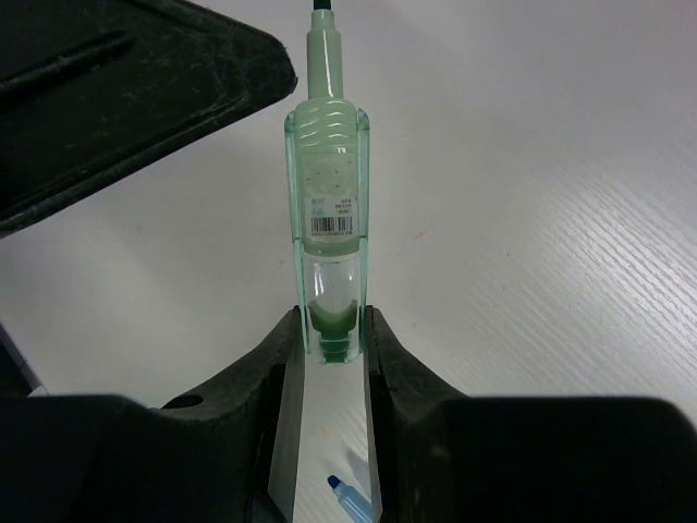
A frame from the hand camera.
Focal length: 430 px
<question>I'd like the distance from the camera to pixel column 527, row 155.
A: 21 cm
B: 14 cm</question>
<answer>A</answer>
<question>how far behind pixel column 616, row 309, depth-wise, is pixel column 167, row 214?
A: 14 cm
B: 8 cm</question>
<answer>B</answer>
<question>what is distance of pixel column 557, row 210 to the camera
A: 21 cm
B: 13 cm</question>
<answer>A</answer>
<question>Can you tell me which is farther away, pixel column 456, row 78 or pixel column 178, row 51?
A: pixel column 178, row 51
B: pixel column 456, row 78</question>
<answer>B</answer>
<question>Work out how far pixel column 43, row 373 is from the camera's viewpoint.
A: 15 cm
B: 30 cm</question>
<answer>B</answer>
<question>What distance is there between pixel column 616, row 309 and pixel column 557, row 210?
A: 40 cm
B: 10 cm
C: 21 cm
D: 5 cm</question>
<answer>D</answer>
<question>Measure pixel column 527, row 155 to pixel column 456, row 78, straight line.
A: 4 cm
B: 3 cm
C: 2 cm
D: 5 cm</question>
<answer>D</answer>
